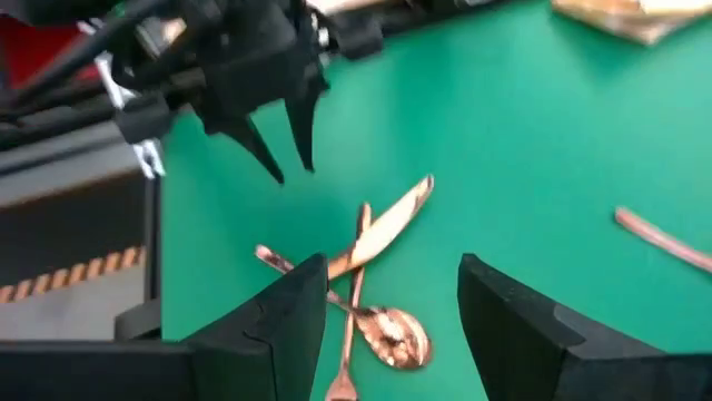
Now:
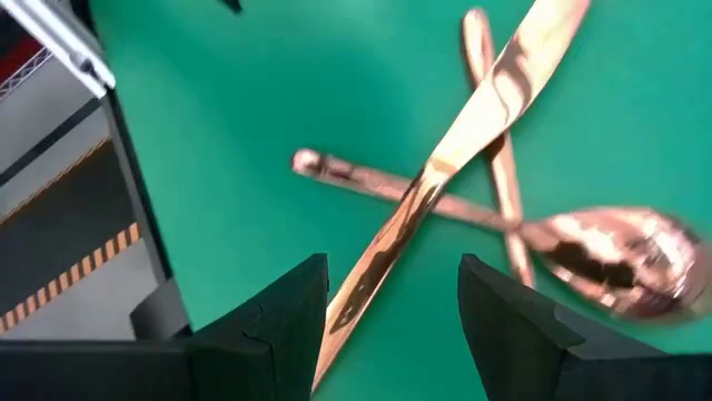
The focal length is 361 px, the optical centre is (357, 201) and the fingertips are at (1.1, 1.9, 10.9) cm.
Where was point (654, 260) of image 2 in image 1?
[413, 342]
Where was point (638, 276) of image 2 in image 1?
[407, 349]
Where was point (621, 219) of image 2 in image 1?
[403, 318]
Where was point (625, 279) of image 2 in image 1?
[400, 348]
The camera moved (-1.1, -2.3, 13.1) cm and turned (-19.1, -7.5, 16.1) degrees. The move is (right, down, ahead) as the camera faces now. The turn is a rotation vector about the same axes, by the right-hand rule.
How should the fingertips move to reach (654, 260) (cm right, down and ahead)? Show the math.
Match in image 1: (413, 342)
Lens distortion: small
With the camera's turn undone = (413, 342) rotated by (19.1, 7.5, -16.1) degrees = (477, 192)
Parallax in x = 477 - 654 = -177 px
Pixels from centre = 477 - 357 = 120 px
Depth = (focal length × move right - pixels from centre × move ahead) / parallax = (361 × (-1.1) - 120 × 13.1) / (-177) = (-397.1 - 1572) / (-177) = -1969.1 / (-177) = 11.1 cm
Right of the camera ≈ 9.3 cm
Down from the camera ≈ 1.8 cm
Offset = (right, down, depth) - fingertips = (9.3, 1.8, 11.1) - (1.1, 1.9, 10.9) = (8.2, -0.1, 0.2) cm
Between the fingers? no
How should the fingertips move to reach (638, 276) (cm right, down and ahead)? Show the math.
Match in image 1: (407, 349)
Lens distortion: small
With the camera's turn undone = (407, 349) rotated by (19.1, 7.5, -16.1) degrees = (473, 200)
Parallax in x = 473 - 638 = -165 px
Pixels from centre = 473 - 357 = 116 px
Depth = (focal length × move right - pixels from centre × move ahead) / parallax = (361 × (-1.1) - 116 × 13.1) / (-165) = (-397.1 - 1519.6) / (-165) = -1916.7 / (-165) = 11.6 cm
Right of the camera = (x - centre x) × depth / focal length = (638 - 357) × 11.6 / 361 = 9.0 cm
Down from the camera = (y - centre y) × depth / focal length = (276 - 201) × 11.6 / 361 = 2.4 cm
Offset = (right, down, depth) - fingertips = (9.0, 2.4, 11.6) - (1.1, 1.9, 10.9) = (7.9, 0.5, 0.7) cm
Between the fingers? no
